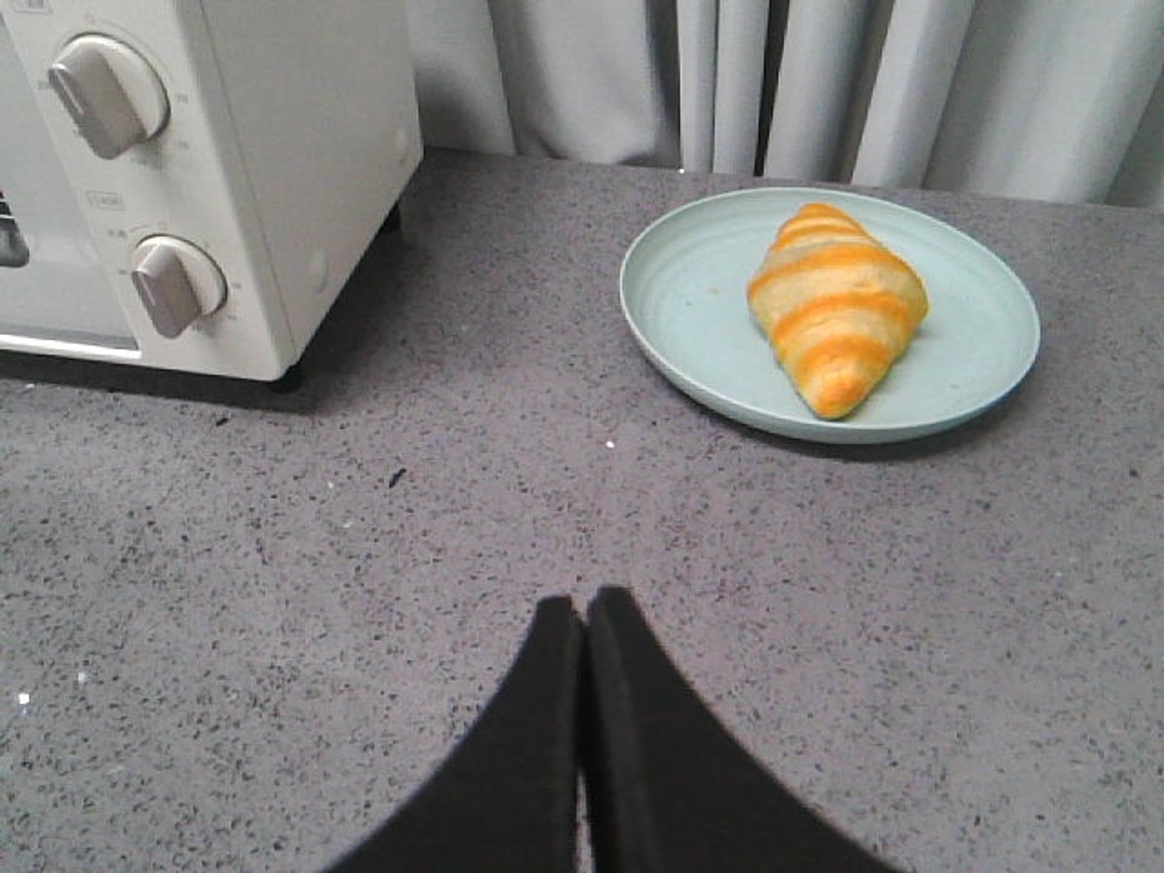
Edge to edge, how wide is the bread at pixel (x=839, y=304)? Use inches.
3.3
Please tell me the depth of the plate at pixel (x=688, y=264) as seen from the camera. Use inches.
19.6
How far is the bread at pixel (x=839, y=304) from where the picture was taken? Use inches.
16.2
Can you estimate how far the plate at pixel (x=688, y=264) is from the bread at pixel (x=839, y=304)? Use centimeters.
11.0
